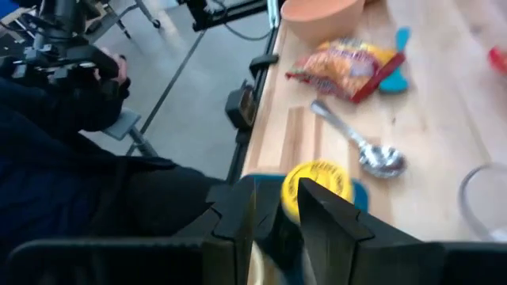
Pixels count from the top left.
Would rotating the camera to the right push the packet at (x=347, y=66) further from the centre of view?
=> no
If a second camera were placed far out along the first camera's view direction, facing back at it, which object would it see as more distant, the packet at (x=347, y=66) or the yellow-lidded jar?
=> the yellow-lidded jar
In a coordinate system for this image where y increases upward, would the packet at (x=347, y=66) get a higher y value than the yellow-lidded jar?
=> yes
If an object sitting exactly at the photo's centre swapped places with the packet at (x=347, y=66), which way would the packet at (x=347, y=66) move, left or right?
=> left
